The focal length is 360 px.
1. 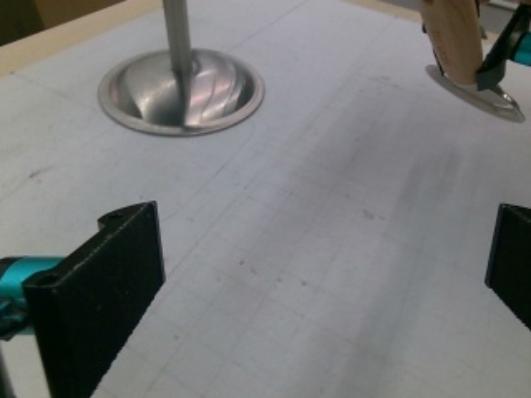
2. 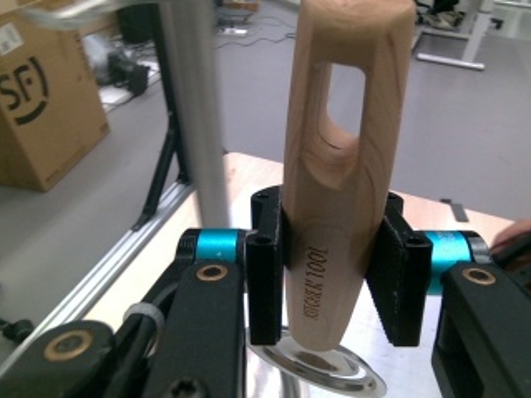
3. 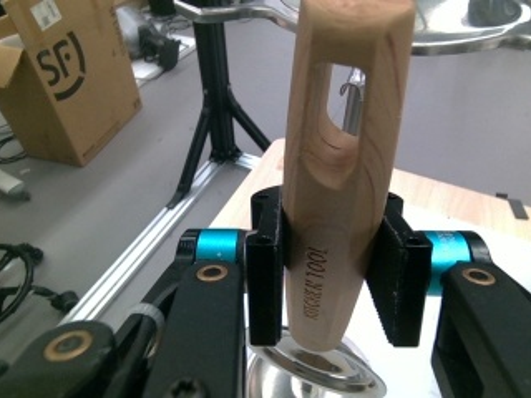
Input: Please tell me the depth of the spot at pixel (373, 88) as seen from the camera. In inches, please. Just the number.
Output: 2.7
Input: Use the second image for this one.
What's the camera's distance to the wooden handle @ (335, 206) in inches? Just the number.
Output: 3.2
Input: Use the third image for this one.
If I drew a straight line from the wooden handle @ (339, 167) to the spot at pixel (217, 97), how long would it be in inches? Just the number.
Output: 53.6
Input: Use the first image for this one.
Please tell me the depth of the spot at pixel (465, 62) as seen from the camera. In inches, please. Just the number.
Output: 7.1
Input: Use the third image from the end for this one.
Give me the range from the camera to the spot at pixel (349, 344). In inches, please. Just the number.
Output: 7.3
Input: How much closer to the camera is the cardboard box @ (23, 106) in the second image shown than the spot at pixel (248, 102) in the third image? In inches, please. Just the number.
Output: 23.7
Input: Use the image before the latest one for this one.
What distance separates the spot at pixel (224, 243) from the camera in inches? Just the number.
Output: 3.5
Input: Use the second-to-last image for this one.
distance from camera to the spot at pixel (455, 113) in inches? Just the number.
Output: 85.2
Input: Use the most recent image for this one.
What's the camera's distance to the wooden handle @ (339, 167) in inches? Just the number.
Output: 3.2
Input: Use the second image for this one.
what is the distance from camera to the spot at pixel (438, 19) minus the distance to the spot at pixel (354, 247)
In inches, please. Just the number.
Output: 131.2
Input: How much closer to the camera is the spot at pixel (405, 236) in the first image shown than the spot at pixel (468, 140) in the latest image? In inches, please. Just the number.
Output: 59.4
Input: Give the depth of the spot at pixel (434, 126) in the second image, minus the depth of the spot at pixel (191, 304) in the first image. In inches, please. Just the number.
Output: 72.7
